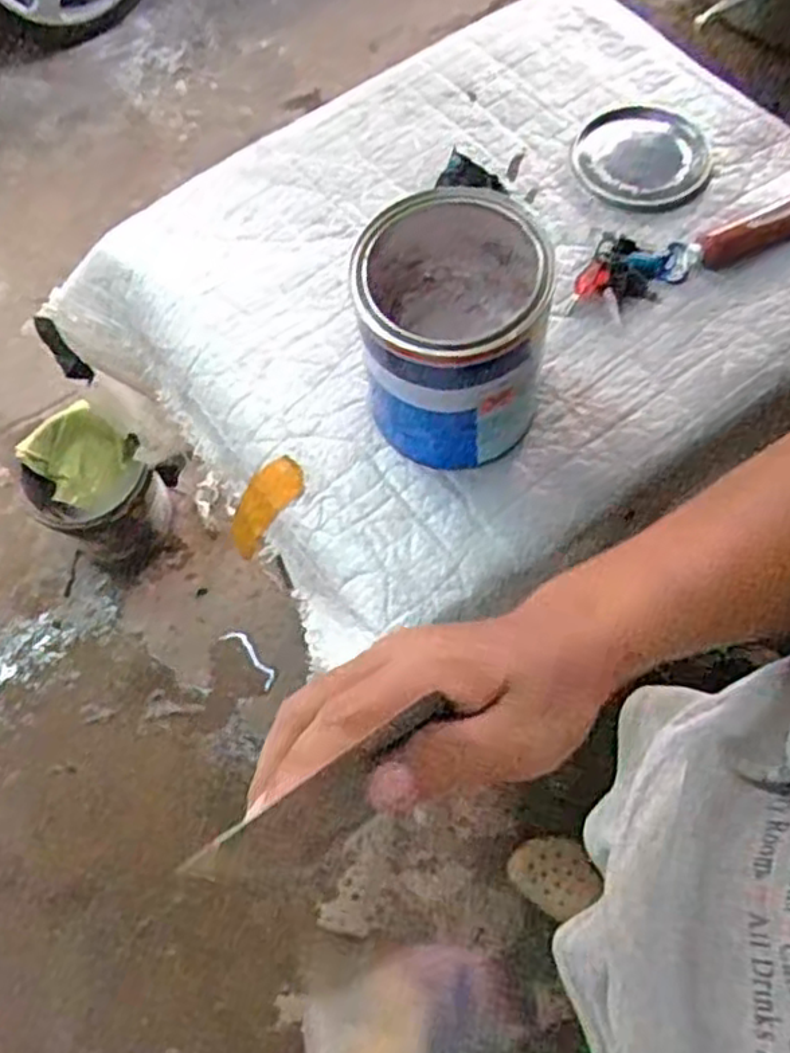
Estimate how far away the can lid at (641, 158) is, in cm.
97.2
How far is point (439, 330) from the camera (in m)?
0.70
